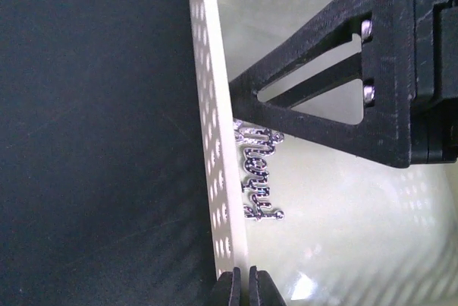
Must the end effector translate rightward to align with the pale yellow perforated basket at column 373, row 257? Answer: yep
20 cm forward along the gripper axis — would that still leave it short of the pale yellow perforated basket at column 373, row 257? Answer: nope
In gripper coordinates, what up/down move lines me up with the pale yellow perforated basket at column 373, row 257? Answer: down by 5.8 cm
